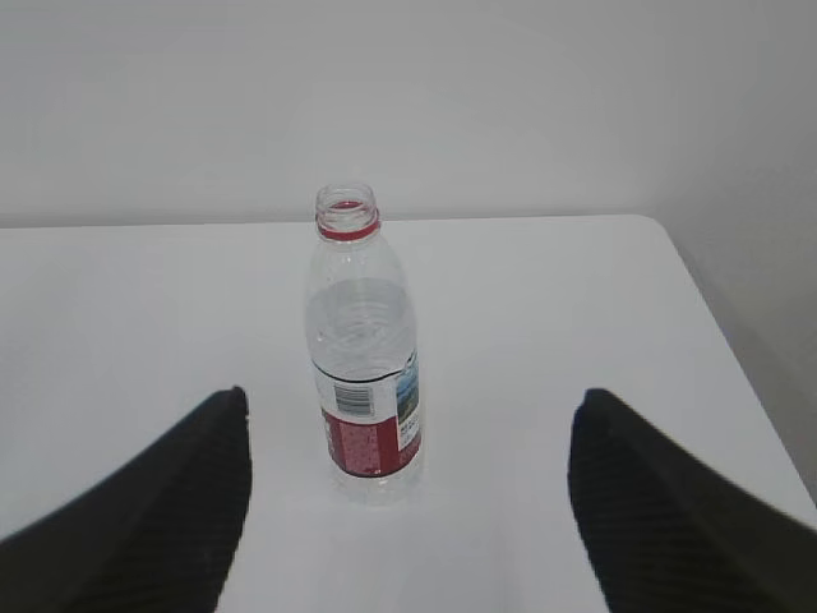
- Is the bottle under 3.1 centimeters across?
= no
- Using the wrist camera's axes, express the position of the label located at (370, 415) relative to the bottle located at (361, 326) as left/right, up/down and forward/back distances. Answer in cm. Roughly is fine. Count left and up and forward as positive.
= 0, -5, 3
